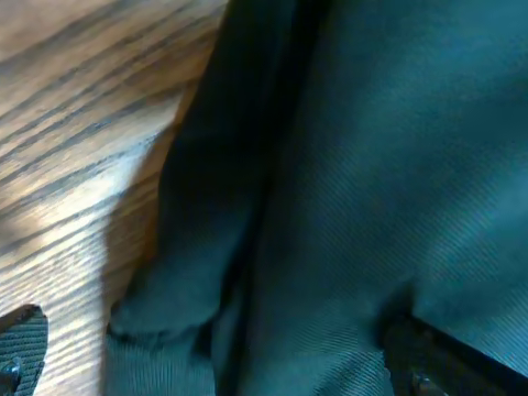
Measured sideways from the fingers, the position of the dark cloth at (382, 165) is 3.9 centimetres to the right.
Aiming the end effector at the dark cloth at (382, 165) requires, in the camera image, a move up.
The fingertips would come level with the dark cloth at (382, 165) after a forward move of 0.8 centimetres.
